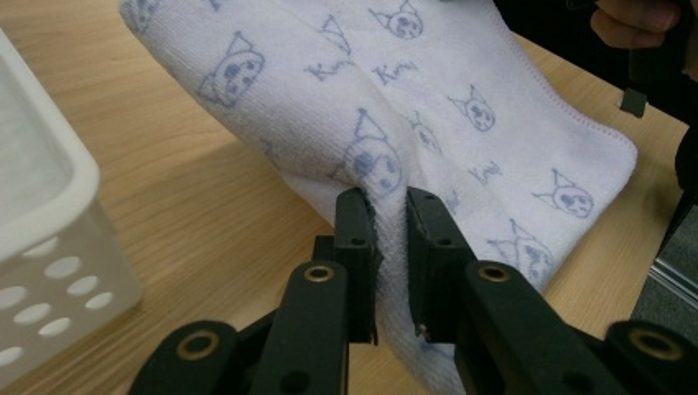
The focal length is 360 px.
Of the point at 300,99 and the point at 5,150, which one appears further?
the point at 5,150

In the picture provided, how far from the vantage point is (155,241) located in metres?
0.179

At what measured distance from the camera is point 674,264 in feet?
3.414

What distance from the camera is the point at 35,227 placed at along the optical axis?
8.9 centimetres

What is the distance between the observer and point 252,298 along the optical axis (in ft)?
0.556

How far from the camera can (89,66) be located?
252mm

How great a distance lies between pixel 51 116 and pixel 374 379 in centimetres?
15.5

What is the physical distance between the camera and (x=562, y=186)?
183 millimetres

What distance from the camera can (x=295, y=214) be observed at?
20.2 cm

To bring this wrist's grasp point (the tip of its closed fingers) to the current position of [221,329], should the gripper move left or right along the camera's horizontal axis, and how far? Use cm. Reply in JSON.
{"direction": "left", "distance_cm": 3.0}

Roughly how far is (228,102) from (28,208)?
142 millimetres

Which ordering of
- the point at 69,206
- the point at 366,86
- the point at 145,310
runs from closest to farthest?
the point at 69,206
the point at 366,86
the point at 145,310

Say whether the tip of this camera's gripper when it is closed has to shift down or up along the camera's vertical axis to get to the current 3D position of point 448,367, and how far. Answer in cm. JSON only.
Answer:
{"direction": "down", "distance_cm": 3.6}

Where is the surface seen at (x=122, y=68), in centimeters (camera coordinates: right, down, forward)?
(-16.4, -9.4, 25.7)

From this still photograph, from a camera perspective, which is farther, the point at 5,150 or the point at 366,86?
the point at 5,150

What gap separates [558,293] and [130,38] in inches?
13.78

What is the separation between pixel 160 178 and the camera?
7.99 inches

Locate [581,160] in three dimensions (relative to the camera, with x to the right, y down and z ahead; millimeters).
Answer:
(127, -20, 193)

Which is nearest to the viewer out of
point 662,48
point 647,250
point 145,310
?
point 145,310

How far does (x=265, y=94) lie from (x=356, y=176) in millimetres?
37

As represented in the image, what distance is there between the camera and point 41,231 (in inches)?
3.51

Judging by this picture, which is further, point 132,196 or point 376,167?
point 132,196

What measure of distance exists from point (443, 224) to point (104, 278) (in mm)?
123

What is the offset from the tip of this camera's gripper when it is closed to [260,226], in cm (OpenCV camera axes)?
(-5.8, 0.8, 8.1)

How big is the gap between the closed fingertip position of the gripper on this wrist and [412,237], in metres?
0.022

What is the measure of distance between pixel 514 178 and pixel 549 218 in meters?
0.025

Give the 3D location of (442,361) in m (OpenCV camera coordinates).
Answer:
(0.024, 0.042, 0.092)
